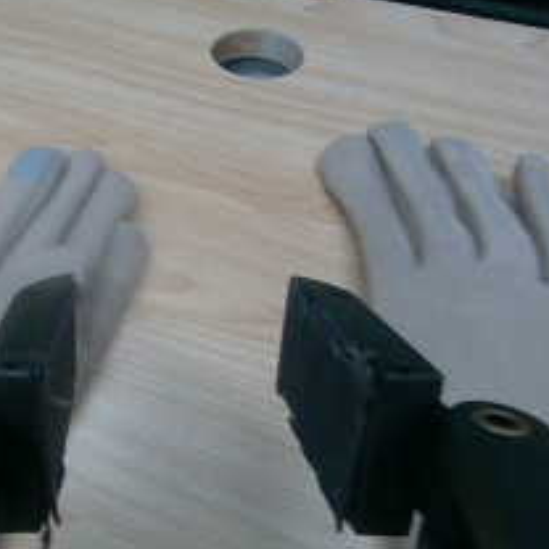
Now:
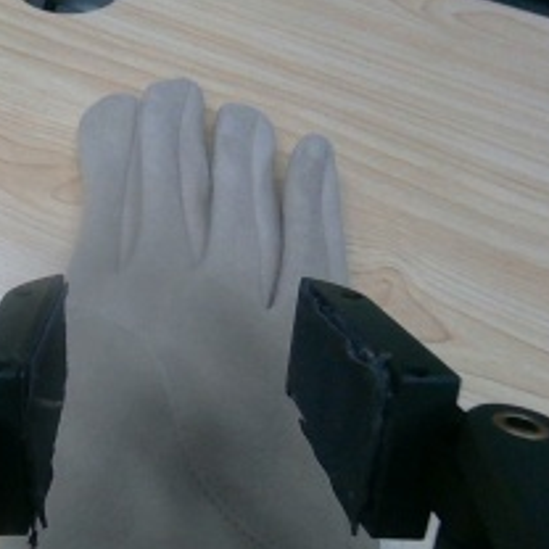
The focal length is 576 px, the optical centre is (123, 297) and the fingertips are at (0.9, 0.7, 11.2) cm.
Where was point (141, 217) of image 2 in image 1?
[418, 225]
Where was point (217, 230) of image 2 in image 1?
[487, 230]
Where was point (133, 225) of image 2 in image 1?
[409, 233]
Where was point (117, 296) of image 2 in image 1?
[424, 284]
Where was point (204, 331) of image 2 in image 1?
[507, 303]
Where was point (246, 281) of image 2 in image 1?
[525, 266]
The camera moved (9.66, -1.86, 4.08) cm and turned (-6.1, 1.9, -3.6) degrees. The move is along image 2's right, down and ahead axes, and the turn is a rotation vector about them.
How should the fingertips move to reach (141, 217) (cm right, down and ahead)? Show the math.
Same point in image 1: (418, 225)
Lens distortion: small
Corrected for the turn = (418, 225) rotated by (6.1, -1.9, 3.6) degrees = (405, 182)
Parallax in x = 405 - 141 = 264 px
Pixels from centre = 405 - 123 = 282 px
Depth = (focal length * move right - pixels from centre * move ahead) / parallax = (576 * 9.66 - 282 * 4.08) / 264 = (5564.16 - 1150.56) / 264 = 4413.6 / 264 = 16.7 cm
Right of the camera = (x - centre x) * depth / focal length = (141 - 123) * 16.7 / 576 = 0.5 cm
Down from the camera = (y - centre y) * depth / focal length = (217 - 297) * 16.7 / 576 = -2.3 cm
From the fingertips = (right, down, depth) - fingertips = (0.5, -2.3, 16.7) - (0.9, 0.7, 11.2) = (-0.4, -3.0, 5.5) cm
Would the fingertips close on that exact spot? no
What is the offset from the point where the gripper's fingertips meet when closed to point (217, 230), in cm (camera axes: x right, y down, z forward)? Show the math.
Same point in image 1: (487, 230)
Lens distortion: small
Corrected for the turn = (487, 230) rotated by (6.1, -1.9, 3.6) degrees = (472, 191)
Parallax in x = 472 - 217 = 255 px
Pixels from centre = 472 - 123 = 349 px
Depth = (focal length * move right - pixels from centre * move ahead) / parallax = (576 * 9.66 - 349 * 4.08) / 255 = (5564.16 - 1423.92) / 255 = 4140.24 / 255 = 16.2 cm
Right of the camera = (x - centre x) * depth / focal length = (217 - 123) * 16.2 / 576 = 2.6 cm
Down from the camera = (y - centre y) * depth / focal length = (230 - 297) * 16.2 / 576 = -1.9 cm
From the fingertips = (right, down, depth) - fingertips = (2.6, -1.9, 16.2) - (0.9, 0.7, 11.2) = (1.7, -2.6, 5.0) cm
Would the fingertips close on that exact spot? no
